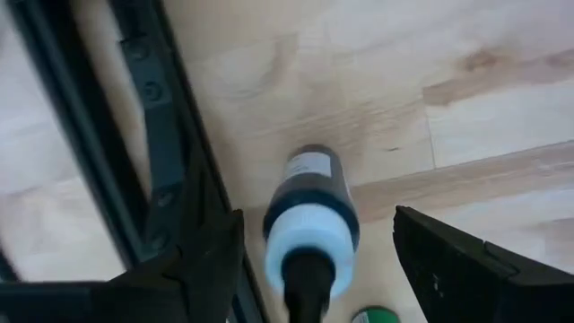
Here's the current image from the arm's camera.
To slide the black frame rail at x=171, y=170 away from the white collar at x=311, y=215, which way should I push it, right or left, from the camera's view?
left
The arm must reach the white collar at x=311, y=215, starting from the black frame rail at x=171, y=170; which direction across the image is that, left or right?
right
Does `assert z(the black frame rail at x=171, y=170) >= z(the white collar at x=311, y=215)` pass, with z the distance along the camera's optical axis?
yes
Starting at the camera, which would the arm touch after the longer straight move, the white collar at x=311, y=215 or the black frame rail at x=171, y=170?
the black frame rail
